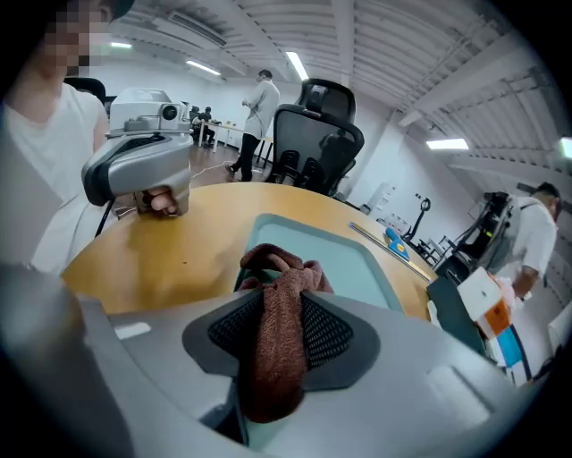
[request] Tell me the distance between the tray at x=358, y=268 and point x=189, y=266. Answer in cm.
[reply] 25.2
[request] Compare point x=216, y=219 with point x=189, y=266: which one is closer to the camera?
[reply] point x=189, y=266
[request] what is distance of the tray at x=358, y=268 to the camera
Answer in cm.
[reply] 21.8
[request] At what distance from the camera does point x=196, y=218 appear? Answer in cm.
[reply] 17.0
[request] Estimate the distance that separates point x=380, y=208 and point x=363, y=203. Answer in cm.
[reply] 50.0
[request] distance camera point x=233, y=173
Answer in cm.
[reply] 263.1
